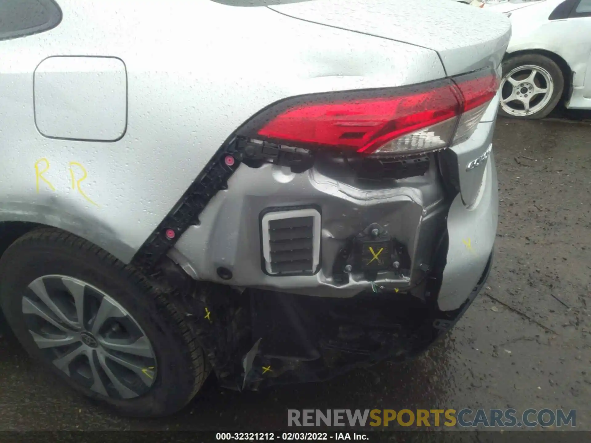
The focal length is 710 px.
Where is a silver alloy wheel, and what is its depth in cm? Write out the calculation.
Pixel: (88, 337)
Endpoints: (29, 285), (149, 387)
Size in pixels = sqrt((149 - 29)**2 + (387 - 285)**2) = 157 px
Physical size ~ 40.6 cm
Depth = focal length * physical size / size in pixels = 710 * 40.6 / 157 = 183.6 cm
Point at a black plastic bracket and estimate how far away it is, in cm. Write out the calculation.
Pixel: (211, 188)
Endpoints: (131, 261), (298, 147)
Size in pixels = sqrt((298 - 131)**2 + (261 - 147)**2) = 202 px
Physical size ~ 43.4 cm
Depth = focal length * physical size / size in pixels = 710 * 43.4 / 202 = 152.5 cm
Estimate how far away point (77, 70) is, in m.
1.59
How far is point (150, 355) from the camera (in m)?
1.78
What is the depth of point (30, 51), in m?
1.65
